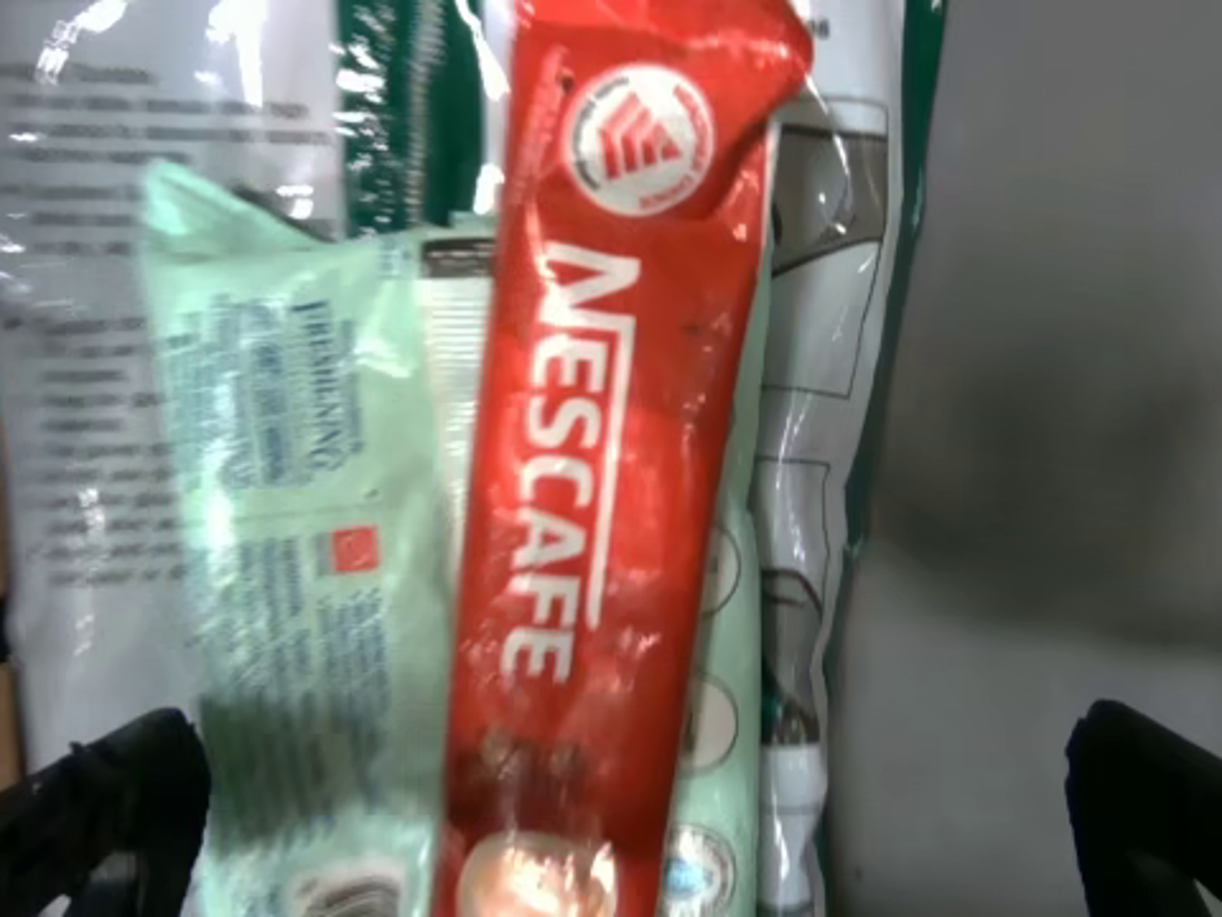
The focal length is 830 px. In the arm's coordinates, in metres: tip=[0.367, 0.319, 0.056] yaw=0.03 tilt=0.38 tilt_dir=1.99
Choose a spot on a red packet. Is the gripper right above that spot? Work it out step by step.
Red packet: at (650, 77)
Where the gripper would land: (629, 752)
Error right in the image ≈ 0.003 m
Error up in the image ≈ 0.073 m
Image right, in the arm's axes = (cos(yaw), sin(yaw)) = (cos(0.03), sin(0.03)) = (1.000, 0.030)
Image up, in the arm's axes = (-sin(yaw), cos(yaw)) = (-0.030, 1.000)
Move = error right × image right + error up × image up = 0.003 × (1.000, 0.030) + 0.073 × (-0.030, 1.000) = (0.001, 0.073) m
New position = tip + move = (0.367, 0.319) + (0.001, 0.073) = (0.368, 0.392) m
Distance to move = √(0.001² + 0.073²) = 0.073 m
Lined up (within 0.02 m)? 0.073 ≥ 0.02, so no
